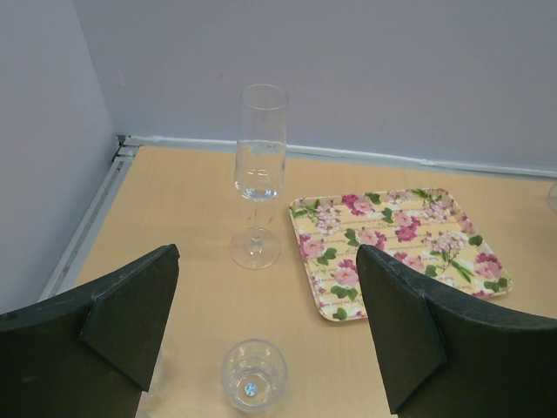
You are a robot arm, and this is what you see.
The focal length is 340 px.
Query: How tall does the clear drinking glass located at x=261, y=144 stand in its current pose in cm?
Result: 24.7 centimetres.
